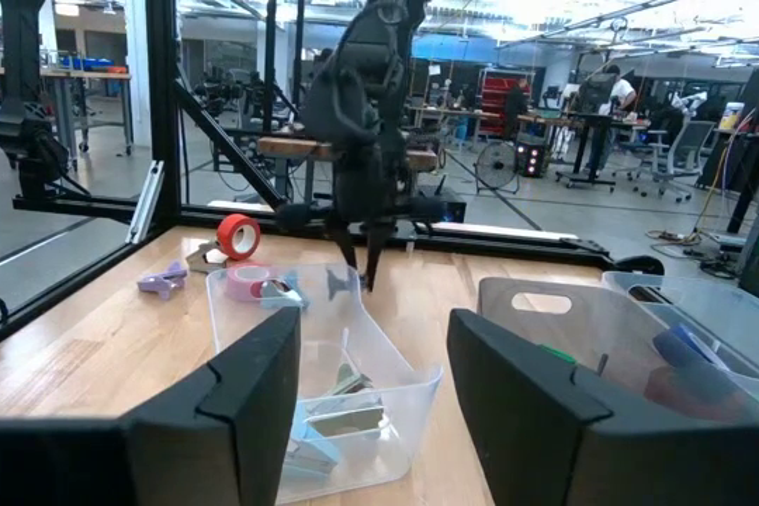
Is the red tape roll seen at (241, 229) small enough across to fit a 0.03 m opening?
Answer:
no
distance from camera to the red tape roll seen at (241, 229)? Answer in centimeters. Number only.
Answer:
68.4
